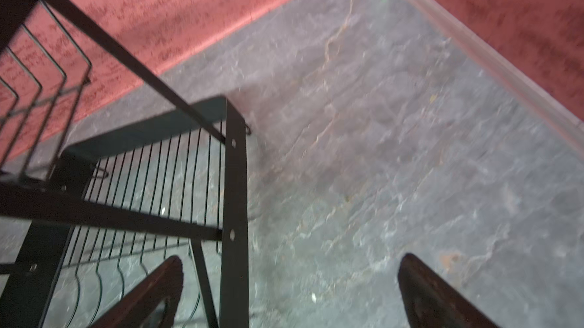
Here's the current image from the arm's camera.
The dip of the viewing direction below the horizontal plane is 64°.
